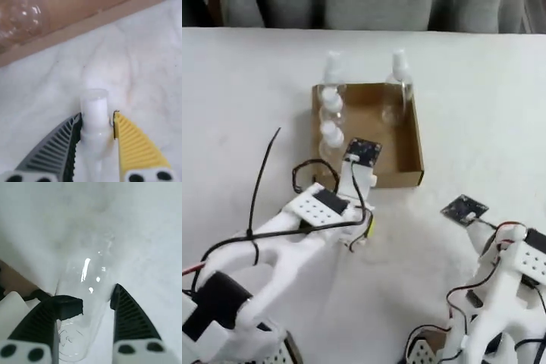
Based on this photo, what's the distance between the surface at x=132, y=130 and the surface at x=156, y=173? Give it in centimeters.
3.4 centimetres

Compute the depth of the surface at x=122, y=31 in camera coordinates. Give it in centimeters.
13.7 centimetres

So how far away from us is the surface at x=132, y=130 in this picture? Give it in centimeters.
10.7 centimetres

Tell me which of the surface at x=33, y=10 and the surface at x=156, y=173 sits nearer to the lens.
the surface at x=156, y=173

Range to the surface at x=165, y=65? Give it in centimeters.
14.2 centimetres

please estimate depth for the surface at x=82, y=132
Give it in centimeters.
12.0 centimetres

